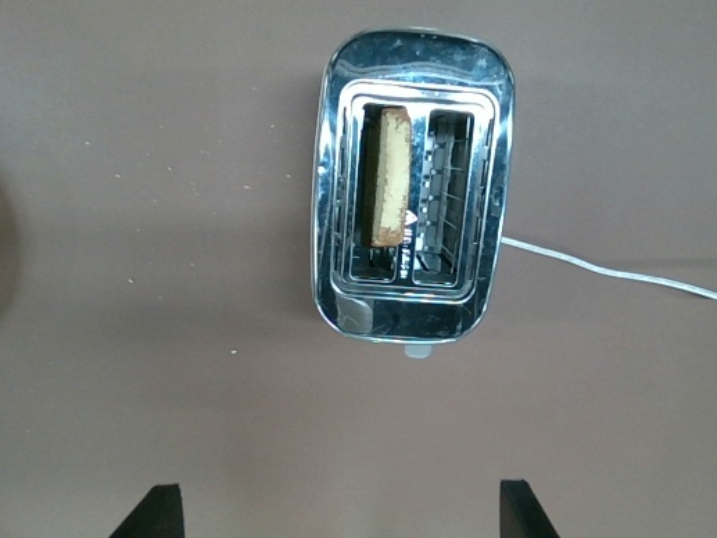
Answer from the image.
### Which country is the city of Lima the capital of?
Peru

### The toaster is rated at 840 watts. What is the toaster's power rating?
840 watts

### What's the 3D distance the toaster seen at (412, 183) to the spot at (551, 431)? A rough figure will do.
41 cm

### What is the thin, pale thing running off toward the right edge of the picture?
It is an electrical cord.

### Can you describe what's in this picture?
A shiny two-slot toaster with a slice of bread in its left slot sits on a brownish-grey surface scattered with crumbs, with two dark gripper fingers at the bottom edge.

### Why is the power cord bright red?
The cord isn't red; it looks white or pale grey.

